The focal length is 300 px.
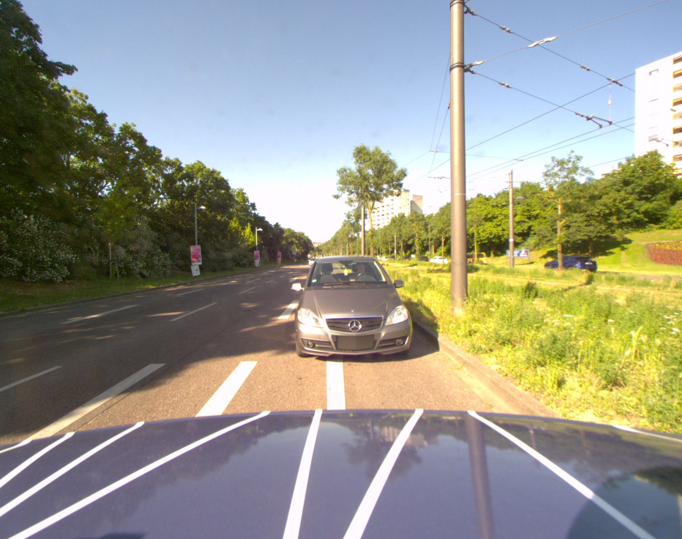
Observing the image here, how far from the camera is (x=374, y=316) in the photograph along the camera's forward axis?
439 centimetres

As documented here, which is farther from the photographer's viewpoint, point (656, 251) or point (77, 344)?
point (656, 251)

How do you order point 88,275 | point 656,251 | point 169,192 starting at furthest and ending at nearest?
point 656,251, point 169,192, point 88,275

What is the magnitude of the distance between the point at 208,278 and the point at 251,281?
565 centimetres

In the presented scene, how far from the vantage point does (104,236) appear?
16435 mm

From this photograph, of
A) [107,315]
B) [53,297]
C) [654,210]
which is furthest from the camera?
[654,210]

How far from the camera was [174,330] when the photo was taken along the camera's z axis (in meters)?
7.04

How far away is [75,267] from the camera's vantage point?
1557 centimetres

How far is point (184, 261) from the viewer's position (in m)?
27.4

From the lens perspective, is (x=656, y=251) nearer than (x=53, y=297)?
No

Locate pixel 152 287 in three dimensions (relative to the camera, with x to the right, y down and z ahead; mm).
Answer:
(-11452, 1074, 17098)

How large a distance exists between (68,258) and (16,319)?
7.02m

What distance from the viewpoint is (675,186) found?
39.0 meters

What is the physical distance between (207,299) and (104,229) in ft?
43.0

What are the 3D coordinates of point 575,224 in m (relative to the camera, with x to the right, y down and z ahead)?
(25.20, -4.90, 34.25)

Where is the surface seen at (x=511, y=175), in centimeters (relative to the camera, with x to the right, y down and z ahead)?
(1369, -770, 2511)

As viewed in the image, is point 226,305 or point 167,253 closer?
point 226,305

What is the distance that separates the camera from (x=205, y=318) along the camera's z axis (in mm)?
8424

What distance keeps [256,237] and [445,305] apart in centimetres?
4642

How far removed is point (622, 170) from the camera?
39039 millimetres

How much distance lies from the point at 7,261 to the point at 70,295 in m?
2.80

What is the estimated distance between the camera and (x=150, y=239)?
24.5 metres

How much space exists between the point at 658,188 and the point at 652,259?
1134 cm
